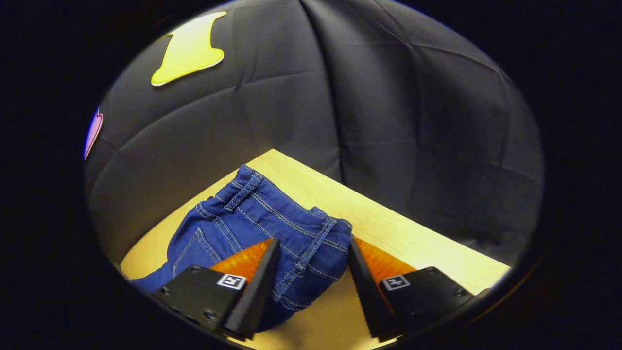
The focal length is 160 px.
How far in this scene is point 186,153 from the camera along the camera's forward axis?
0.256 metres

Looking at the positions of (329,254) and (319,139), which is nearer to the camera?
(329,254)

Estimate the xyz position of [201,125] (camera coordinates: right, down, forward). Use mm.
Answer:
(-230, -124, 244)

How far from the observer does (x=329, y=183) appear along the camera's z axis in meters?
0.267

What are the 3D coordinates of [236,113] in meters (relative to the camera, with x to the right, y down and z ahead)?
(-0.162, -0.158, 0.282)

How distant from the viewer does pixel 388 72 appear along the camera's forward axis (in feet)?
0.974

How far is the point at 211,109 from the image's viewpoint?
0.237 m

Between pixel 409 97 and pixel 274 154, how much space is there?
45.3cm

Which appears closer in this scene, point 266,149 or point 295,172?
point 295,172

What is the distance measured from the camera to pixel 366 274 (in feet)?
0.234

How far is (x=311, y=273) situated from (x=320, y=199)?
5.54 inches

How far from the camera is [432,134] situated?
0.341m

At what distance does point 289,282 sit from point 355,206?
6.18 inches

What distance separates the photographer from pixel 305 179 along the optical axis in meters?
0.291

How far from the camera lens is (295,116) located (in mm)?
395

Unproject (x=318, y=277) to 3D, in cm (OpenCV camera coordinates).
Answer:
(0.9, 10.6, 11.1)

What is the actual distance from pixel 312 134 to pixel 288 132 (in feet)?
0.289

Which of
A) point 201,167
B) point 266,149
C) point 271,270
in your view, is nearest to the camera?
point 271,270

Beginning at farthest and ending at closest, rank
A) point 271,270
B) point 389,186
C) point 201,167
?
point 389,186, point 201,167, point 271,270

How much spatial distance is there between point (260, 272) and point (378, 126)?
496 mm

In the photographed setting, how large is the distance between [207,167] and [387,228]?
404 mm

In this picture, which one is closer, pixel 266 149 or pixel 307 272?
pixel 307 272

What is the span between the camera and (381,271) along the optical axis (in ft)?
0.235
